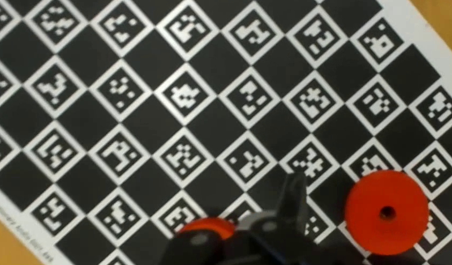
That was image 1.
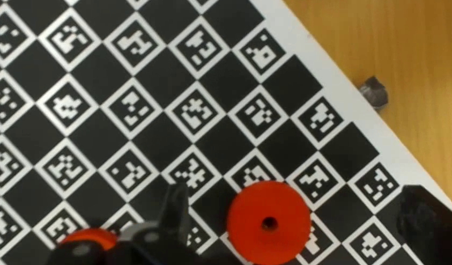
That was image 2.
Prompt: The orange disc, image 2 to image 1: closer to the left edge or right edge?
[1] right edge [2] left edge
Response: 1

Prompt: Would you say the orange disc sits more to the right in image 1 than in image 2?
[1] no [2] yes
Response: 2

